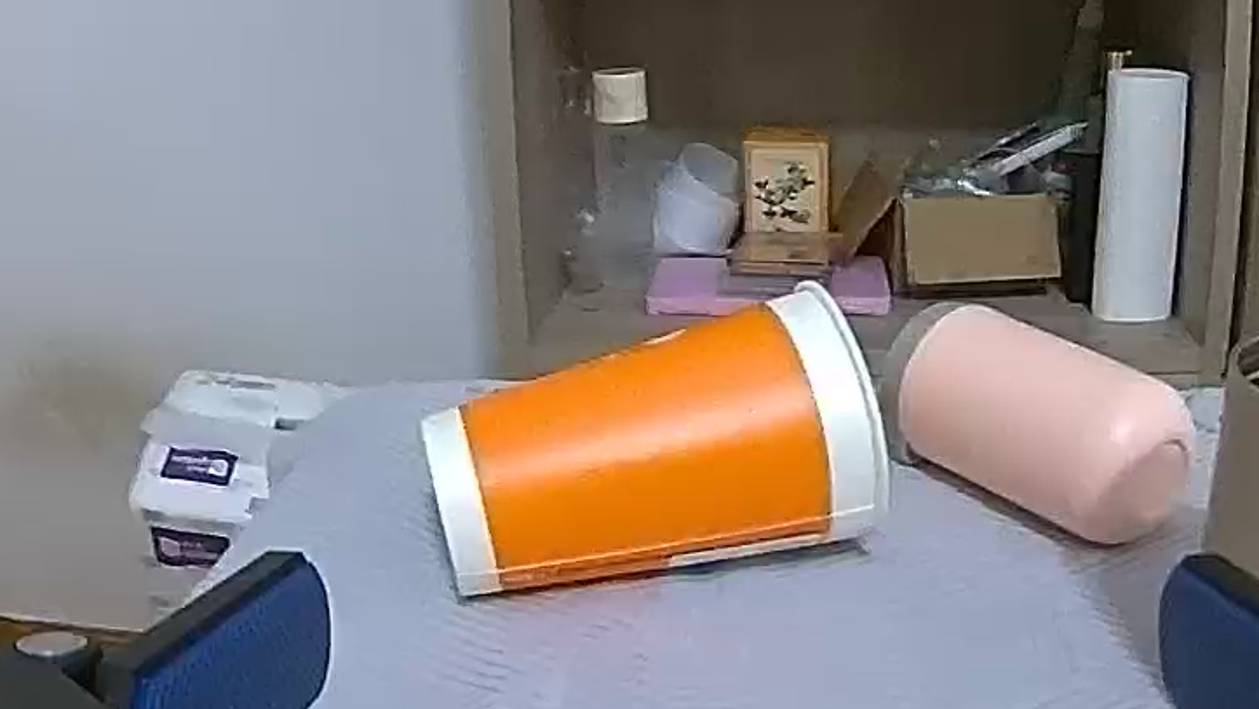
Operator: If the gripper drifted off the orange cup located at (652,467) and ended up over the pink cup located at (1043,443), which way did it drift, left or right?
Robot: right
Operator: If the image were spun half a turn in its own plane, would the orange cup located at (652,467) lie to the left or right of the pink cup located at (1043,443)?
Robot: right
